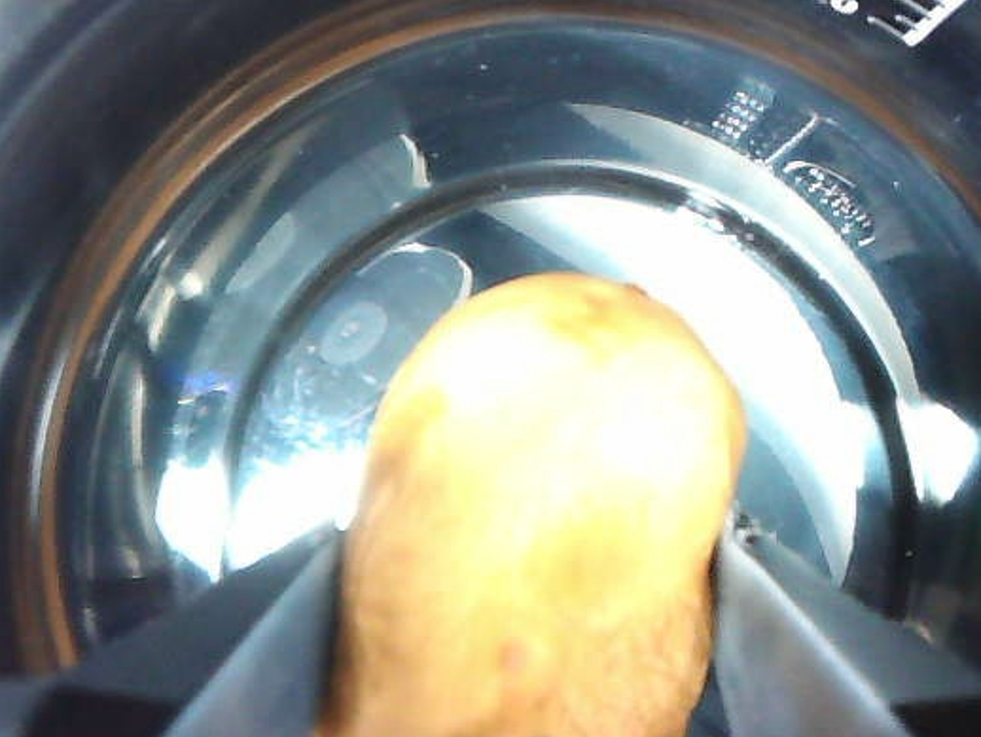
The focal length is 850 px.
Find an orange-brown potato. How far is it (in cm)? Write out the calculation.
Location: (540, 537)
Opposite edges: (349, 528), (711, 589)
Size in pixels = √((711 - 349)² + (589 - 528)²) = 367 px
Physical size ≈ 4.8 cm
Depth = focal length × physical size / size in pixels = 850 × 4.8 / 367 = 11.1 cm
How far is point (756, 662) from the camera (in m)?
0.106
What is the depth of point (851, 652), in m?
0.090
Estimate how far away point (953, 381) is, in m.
0.160
